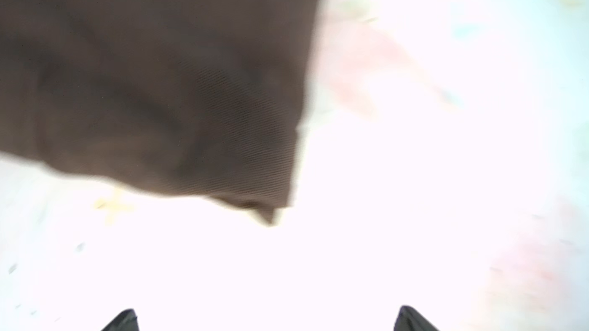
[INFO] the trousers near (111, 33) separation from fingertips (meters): 0.15
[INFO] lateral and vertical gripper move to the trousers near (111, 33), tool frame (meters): left by 0.08 and up by 0.07
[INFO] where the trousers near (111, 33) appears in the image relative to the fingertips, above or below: above
